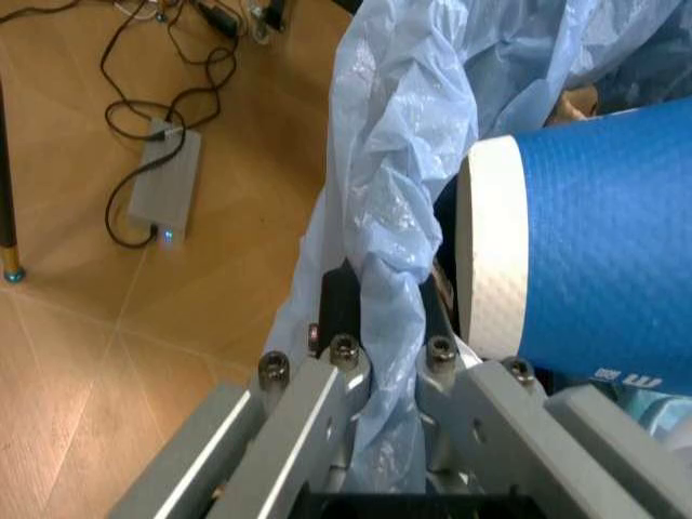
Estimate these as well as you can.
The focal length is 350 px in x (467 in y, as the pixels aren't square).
depth check: the power adapter at (164, 194) vs the surface at (256, 146), which is farther Answer: The surface at (256, 146)
Distance of the surface at (325, 58) from camera < 1 metre? (yes/no) Answer: No
does the surface at (23, 468) exceed 1 metre in distance from the camera
(yes/no) Answer: No
Estimate how far from the lens the surface at (199, 321) is. A rough figure will do. Answer: 0.88 metres
The power adapter at (164, 194) and the surface at (325, 58): distance? A rough figure will do. Answer: 0.85 metres
Next, the distance between the surface at (23, 468) and the surface at (178, 341). A rough figure will do. Answer: 0.31 metres
Find the depth of the surface at (178, 341). A rough figure will do. Answer: 0.84 metres
Need depth of the surface at (27, 181) from the camera. A rough figure will do. Answer: 0.82 metres
